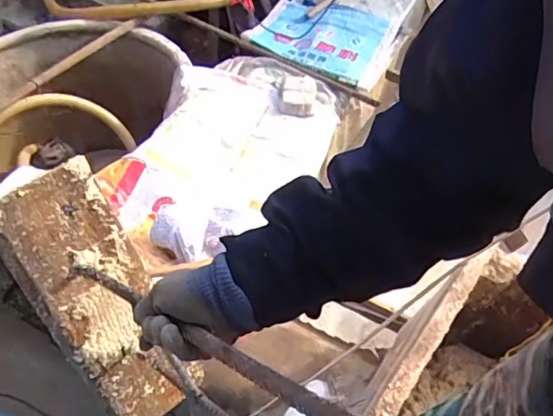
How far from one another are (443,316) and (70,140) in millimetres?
2216

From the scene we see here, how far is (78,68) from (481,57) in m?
2.227

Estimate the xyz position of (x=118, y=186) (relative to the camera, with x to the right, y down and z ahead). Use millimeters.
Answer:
(-551, -76, 1802)

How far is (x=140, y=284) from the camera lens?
886 mm

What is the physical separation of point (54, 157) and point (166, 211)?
1203 mm

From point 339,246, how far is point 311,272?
36 mm

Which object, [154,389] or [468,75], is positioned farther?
[154,389]

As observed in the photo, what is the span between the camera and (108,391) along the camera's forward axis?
0.868 metres

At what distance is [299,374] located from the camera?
140.4 centimetres

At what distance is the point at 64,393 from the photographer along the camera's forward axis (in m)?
2.201

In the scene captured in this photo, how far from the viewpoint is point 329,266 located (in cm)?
44.4

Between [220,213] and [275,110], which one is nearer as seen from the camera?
[220,213]

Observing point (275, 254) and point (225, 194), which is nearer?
point (275, 254)

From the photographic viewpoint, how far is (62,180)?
2.626 ft

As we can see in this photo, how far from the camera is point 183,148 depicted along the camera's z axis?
1.893m

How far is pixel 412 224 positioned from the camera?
0.407 metres

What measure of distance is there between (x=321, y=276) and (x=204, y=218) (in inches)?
48.09

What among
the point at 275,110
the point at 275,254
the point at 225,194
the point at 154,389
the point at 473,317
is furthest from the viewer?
the point at 275,110

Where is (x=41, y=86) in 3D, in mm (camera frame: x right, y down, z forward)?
(-989, -512, 2170)

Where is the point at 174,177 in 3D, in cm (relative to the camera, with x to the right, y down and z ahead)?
(-35.7, -10.6, 180.5)

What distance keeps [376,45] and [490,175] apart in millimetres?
2051

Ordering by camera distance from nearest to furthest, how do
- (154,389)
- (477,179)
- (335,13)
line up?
(477,179)
(154,389)
(335,13)

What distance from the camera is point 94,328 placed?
839 mm
